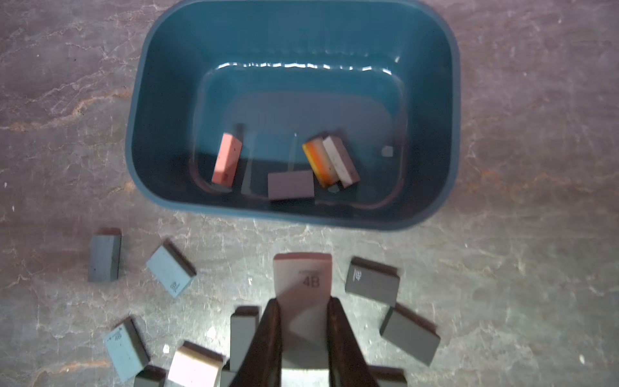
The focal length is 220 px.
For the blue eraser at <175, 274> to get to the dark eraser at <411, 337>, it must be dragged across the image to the right.
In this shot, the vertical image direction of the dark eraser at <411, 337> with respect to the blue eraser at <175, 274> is down.
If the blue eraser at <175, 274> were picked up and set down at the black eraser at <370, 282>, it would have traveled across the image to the right.
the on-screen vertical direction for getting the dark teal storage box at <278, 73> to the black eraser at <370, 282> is down
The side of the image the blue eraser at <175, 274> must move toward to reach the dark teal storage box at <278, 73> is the right.
